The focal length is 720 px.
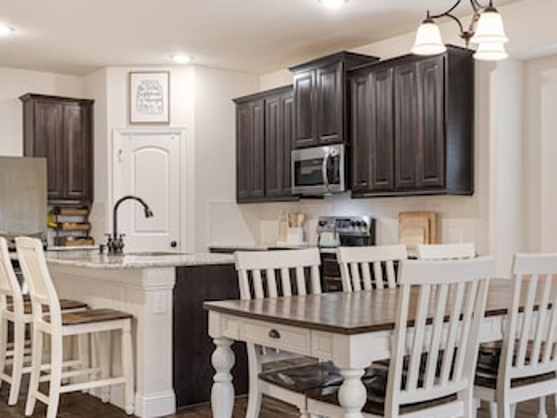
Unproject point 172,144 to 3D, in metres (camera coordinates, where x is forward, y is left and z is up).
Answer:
(7.43, 1.05, 0.64)

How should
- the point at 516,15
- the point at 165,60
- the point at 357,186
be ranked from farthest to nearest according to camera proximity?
the point at 165,60 → the point at 357,186 → the point at 516,15

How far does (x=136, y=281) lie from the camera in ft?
14.3

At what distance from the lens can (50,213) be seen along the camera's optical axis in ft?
25.6

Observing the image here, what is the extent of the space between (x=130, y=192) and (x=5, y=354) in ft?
8.45

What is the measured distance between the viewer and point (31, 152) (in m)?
7.51

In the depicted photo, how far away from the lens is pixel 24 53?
274 inches

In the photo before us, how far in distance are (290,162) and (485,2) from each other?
7.93 feet

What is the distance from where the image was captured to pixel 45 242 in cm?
706

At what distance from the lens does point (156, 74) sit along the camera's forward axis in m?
7.46

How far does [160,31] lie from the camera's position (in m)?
6.05

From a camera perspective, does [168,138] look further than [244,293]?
Yes

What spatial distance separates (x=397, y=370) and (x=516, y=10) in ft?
11.1

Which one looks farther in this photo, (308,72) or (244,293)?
(308,72)

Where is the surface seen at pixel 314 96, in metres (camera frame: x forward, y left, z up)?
(6.29, -0.32, 0.98)

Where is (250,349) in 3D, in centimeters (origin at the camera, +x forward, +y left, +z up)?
(320, 12, -62)

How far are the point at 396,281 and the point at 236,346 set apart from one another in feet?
3.99

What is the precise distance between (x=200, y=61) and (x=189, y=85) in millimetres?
323

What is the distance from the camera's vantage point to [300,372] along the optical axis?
309cm

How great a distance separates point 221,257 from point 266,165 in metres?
2.61

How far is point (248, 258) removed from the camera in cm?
346

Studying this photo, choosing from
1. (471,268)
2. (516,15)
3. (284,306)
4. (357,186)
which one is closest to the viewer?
(471,268)

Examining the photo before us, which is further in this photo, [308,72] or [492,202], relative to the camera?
[308,72]
